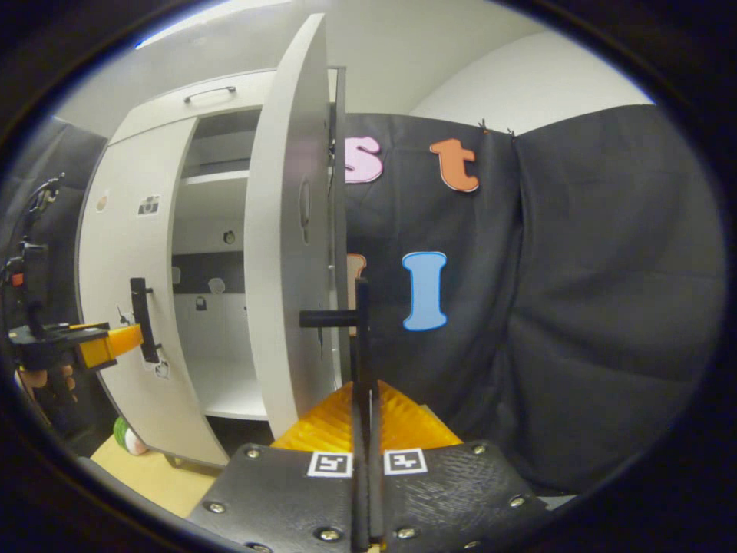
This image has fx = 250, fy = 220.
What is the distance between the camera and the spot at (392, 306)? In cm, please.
Around 69.0 centimeters.
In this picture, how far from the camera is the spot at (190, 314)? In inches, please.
Around 21.3 inches.
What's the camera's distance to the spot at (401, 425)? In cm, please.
Around 8.7 centimeters.
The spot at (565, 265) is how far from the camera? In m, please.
Around 0.591 meters.
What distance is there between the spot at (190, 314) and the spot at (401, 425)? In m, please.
Around 0.680 meters.
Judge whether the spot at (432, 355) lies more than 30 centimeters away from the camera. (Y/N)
Y.
